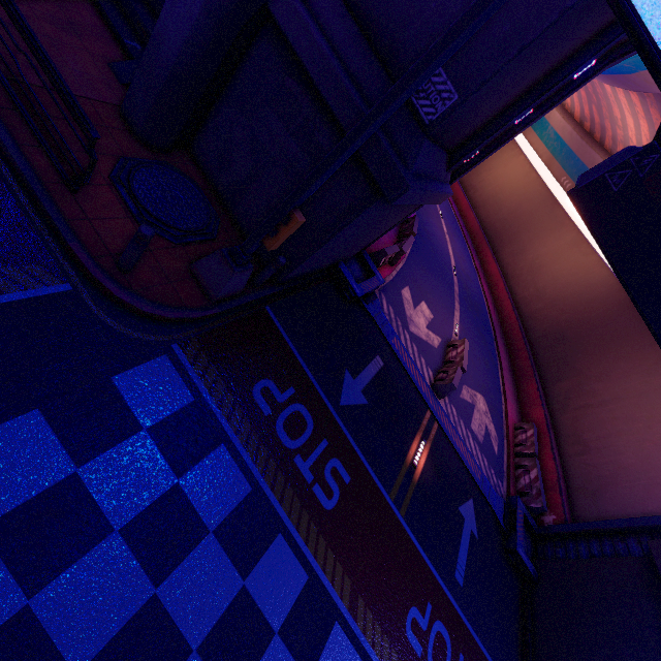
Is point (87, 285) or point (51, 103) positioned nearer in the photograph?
point (87, 285)

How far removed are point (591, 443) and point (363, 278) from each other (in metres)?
13.7

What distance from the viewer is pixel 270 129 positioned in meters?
6.95

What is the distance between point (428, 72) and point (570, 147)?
111 feet

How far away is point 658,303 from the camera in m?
3.61

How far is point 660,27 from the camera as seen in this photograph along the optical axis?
9.96 ft

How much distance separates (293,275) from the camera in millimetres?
8328

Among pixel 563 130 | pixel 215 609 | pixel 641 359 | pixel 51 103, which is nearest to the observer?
pixel 215 609

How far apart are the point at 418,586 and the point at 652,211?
8.25 m

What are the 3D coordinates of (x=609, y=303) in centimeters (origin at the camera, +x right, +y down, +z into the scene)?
(1806, -177, 2136)

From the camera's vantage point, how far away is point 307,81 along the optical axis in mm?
6273

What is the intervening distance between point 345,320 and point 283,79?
610 cm

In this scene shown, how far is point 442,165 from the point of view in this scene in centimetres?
777

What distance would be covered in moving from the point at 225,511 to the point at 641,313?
20.3 feet

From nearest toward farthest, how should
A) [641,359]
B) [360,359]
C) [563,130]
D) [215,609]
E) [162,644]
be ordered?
[162,644], [215,609], [360,359], [641,359], [563,130]

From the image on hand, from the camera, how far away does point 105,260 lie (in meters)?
5.40

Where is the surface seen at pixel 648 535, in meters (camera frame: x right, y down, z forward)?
(10.16, 6.56, 10.57)

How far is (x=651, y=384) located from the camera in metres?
16.0

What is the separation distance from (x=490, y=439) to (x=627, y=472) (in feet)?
17.4

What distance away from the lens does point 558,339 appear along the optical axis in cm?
2222

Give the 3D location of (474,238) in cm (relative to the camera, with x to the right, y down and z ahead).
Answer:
(1471, -944, 3375)

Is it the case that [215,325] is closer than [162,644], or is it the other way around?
[162,644]

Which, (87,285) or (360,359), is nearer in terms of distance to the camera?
(87,285)
